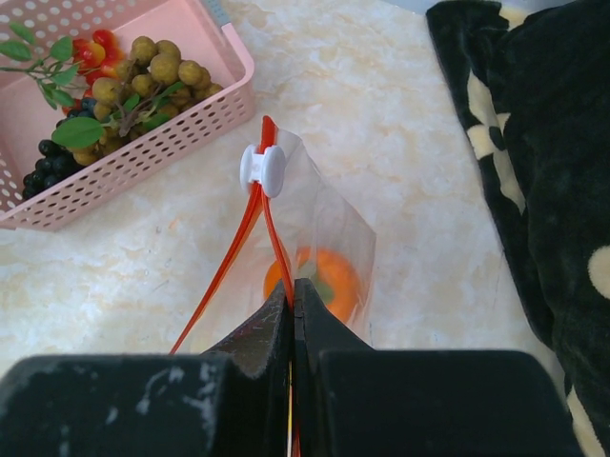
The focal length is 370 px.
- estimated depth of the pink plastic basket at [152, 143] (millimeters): 358
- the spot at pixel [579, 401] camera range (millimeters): 302
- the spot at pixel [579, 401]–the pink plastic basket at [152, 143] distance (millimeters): 437
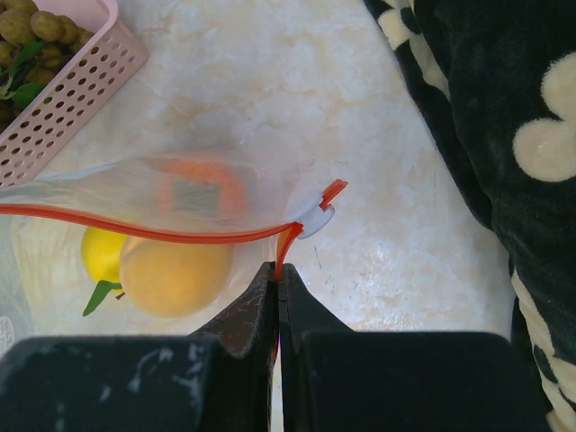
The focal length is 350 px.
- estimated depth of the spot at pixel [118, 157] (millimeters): 371
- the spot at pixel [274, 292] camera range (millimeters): 108
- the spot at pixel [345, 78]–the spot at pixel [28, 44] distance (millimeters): 279
